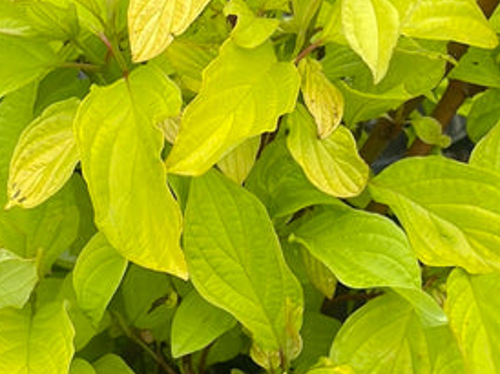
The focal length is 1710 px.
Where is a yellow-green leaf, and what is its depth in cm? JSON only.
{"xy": [132, 166], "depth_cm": 69.4}
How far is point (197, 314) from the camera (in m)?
0.767
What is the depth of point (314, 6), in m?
0.728
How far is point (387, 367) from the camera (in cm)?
76.1
